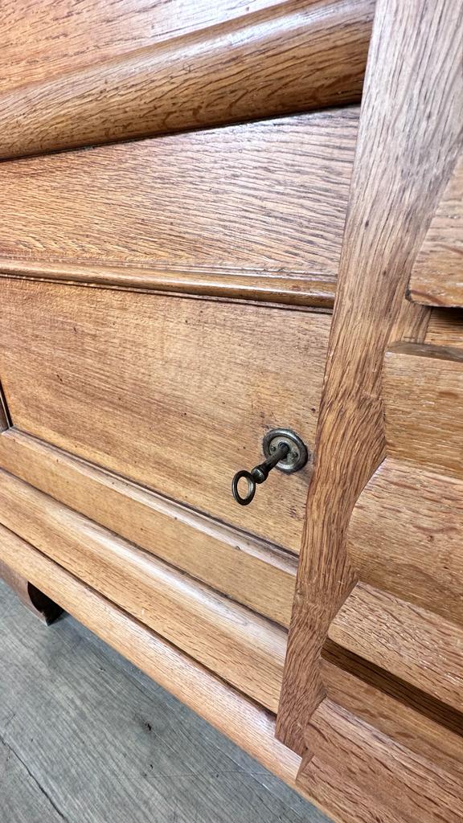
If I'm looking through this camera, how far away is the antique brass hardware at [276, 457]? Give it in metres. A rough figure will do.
0.28
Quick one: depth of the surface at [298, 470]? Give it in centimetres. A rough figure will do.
30
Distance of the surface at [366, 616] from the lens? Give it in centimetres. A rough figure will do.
25
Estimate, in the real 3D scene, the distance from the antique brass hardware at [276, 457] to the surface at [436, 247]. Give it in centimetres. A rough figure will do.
14
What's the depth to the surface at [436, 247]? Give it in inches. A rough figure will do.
7
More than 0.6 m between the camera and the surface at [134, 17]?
Nope
